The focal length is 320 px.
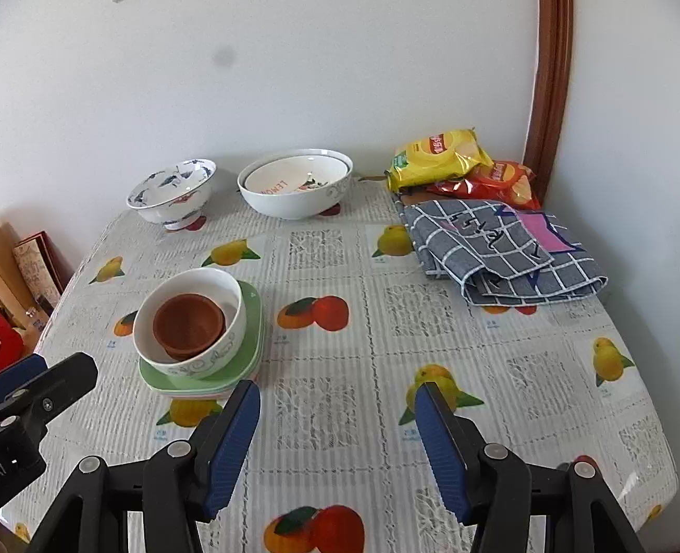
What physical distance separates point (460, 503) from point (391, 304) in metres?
0.32

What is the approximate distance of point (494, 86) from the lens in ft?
1.76

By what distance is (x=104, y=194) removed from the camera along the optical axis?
1.998 feet

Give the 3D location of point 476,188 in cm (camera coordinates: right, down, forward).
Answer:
(23.4, -15.7, 50.8)

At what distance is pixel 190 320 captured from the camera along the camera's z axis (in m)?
0.30

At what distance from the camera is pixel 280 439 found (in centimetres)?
26.4

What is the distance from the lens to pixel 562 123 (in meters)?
0.52

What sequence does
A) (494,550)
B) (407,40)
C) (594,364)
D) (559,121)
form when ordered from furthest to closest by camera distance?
(559,121), (407,40), (594,364), (494,550)

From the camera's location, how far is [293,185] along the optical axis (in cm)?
59.3

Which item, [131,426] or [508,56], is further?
[508,56]

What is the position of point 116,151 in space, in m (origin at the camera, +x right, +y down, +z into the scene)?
(-0.493, -0.293, 0.552)

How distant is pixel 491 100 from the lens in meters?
0.56

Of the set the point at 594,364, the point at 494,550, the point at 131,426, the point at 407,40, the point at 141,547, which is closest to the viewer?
the point at 494,550

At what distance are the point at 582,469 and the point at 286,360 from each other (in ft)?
0.99

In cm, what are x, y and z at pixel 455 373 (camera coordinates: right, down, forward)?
(12.0, 9.9, 30.7)

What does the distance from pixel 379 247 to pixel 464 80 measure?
0.41m

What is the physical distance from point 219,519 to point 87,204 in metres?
0.78

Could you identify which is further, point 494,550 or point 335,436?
point 335,436

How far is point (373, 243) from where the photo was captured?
46.9 centimetres

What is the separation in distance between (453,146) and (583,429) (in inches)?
18.13

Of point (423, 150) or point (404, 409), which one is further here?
point (423, 150)

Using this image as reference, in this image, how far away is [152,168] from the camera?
59.5cm

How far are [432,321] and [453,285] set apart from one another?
66mm
